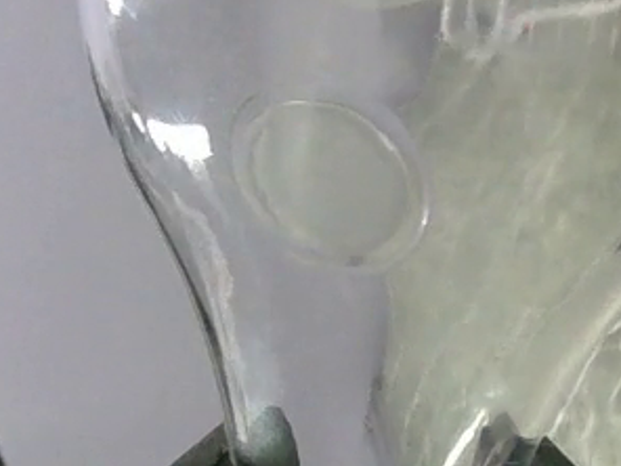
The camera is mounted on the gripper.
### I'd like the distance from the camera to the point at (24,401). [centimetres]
Close to 79.8cm.

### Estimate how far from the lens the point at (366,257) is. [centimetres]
10.0cm from the camera.

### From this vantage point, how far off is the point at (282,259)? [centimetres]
Maybe 10.1cm.

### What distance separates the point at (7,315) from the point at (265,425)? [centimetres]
About 71.2cm, straight-line.

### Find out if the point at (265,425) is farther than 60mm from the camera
yes

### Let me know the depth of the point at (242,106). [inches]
3.8in.

